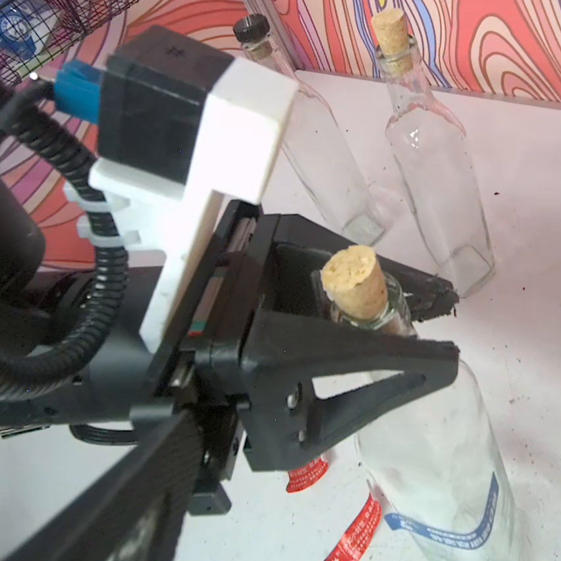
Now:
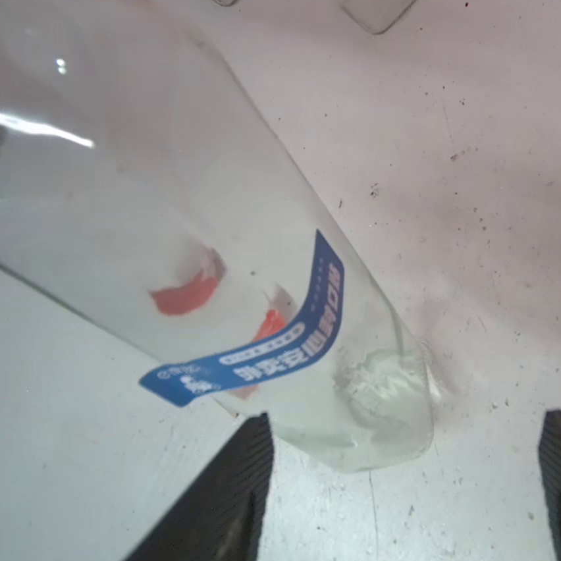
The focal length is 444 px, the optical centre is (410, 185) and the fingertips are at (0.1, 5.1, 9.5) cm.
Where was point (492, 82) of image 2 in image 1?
[540, 349]
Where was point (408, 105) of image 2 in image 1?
[480, 355]
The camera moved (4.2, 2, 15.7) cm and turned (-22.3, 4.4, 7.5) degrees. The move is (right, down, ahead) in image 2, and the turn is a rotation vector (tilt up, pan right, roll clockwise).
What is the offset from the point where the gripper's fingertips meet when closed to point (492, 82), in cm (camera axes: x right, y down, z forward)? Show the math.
Match in image 1: (540, 349)
Lens distortion: small, but non-square pixels can throw off triangulation
Depth by eye ≈ 28.1 cm
Right of the camera ≈ 5.2 cm
Down from the camera ≈ -6.1 cm
From the fingertips = (right, down, depth) - fingertips = (5.2, -6.1, 28.1) - (0.1, 5.1, 9.5) = (5.1, -11.2, 18.6) cm
Is that point where the fingertips would close? no
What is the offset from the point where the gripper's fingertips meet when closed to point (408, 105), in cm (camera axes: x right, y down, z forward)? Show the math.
Match in image 1: (480, 355)
Lens distortion: small, but non-square pixels can throw off triangulation
Depth by eye ≈ 29.2 cm
Right of the camera ≈ -0.1 cm
Down from the camera ≈ -4.9 cm
From the fingertips = (right, down, depth) - fingertips = (-0.1, -4.9, 29.2) - (0.1, 5.1, 9.5) = (-0.2, -10.0, 19.7) cm
Is that point where the fingertips would close? no
